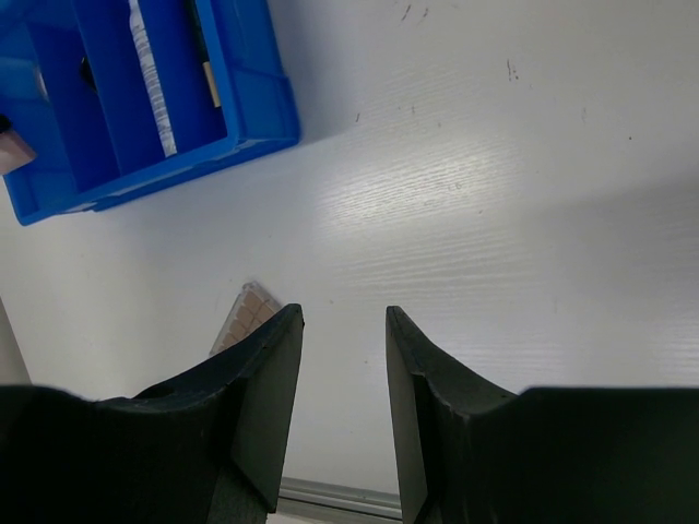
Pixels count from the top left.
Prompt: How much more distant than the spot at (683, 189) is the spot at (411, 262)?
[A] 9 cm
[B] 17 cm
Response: A

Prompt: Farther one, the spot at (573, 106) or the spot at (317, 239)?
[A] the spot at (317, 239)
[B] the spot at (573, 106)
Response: A

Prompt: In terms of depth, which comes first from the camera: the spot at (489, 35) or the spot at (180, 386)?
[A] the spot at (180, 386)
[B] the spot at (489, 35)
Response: A

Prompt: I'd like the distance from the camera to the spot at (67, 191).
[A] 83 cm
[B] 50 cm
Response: B

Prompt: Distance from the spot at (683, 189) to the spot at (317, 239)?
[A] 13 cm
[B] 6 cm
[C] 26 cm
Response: C

